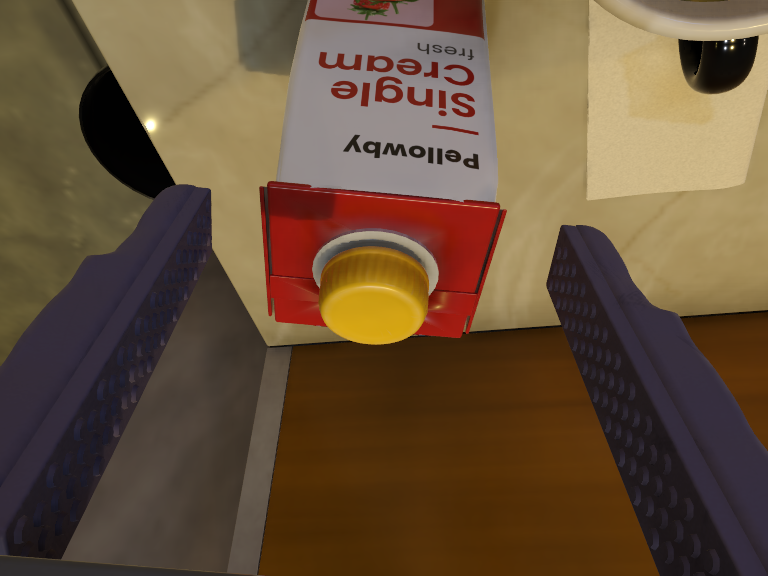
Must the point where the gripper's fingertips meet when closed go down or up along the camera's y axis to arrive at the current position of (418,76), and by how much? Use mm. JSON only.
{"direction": "up", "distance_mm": 44}

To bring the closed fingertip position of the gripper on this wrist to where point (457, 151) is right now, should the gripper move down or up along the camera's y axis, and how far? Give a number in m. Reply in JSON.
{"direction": "up", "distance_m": 0.021}

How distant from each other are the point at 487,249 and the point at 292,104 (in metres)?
0.061

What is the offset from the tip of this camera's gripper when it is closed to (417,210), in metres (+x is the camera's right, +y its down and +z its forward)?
(0.008, -0.006, -0.006)

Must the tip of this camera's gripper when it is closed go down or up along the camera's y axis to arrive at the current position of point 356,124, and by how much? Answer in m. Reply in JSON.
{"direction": "up", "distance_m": 0.028}

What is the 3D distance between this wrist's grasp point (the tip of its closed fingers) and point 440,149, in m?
0.025

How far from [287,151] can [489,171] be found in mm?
48

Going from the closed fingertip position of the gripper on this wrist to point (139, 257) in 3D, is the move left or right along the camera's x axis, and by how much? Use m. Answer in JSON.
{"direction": "left", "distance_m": 0.044}

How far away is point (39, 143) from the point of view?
137.6cm

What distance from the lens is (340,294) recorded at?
0.164 m

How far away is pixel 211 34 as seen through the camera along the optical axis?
0.266 metres

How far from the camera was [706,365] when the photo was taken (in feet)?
0.385

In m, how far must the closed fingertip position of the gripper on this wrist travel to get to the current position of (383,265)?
0.008

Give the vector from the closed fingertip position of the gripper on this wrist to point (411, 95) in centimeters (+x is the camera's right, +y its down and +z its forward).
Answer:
(0.7, -3.7, 1.3)

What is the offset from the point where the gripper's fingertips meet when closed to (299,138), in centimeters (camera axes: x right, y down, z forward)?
(-2.0, -2.4, 0.1)

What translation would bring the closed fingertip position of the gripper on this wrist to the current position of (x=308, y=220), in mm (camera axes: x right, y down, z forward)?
(-18, -4, -2)

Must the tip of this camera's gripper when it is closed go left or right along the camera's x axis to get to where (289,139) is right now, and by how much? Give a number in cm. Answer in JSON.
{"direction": "left", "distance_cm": 2.3}

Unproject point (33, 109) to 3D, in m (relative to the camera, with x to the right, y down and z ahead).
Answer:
(-0.651, -0.332, 1.312)

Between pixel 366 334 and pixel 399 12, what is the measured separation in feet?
0.318

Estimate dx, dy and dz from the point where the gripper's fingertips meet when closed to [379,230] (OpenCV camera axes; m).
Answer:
(-0.001, -0.002, -0.001)
